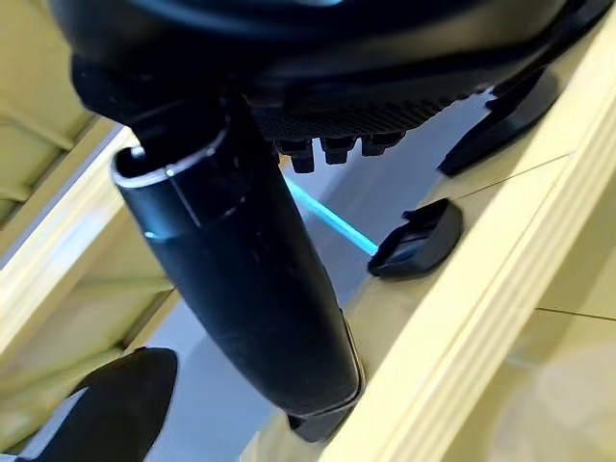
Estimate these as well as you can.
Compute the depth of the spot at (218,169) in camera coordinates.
4.6 centimeters

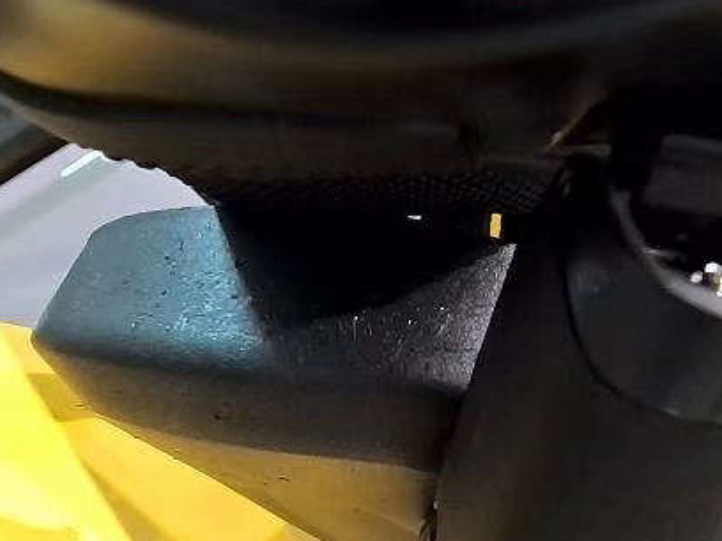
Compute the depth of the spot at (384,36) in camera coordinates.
4.7 centimeters

